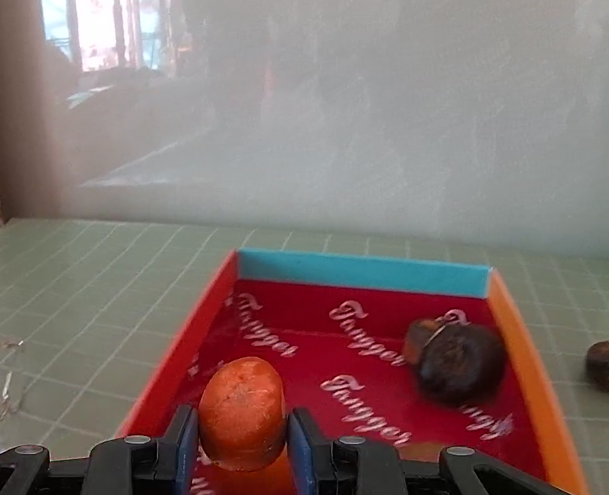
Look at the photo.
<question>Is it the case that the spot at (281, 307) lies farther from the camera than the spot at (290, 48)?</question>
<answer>Nope</answer>
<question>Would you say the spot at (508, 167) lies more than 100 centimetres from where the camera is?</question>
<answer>Nope</answer>
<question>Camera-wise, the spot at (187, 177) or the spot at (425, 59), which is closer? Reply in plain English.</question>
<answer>Between the spot at (187, 177) and the spot at (425, 59), the one closer to the camera is the spot at (425, 59).</answer>
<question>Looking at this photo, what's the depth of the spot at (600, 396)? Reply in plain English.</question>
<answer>From where the picture was taken, the spot at (600, 396) is about 26.0 centimetres away.</answer>
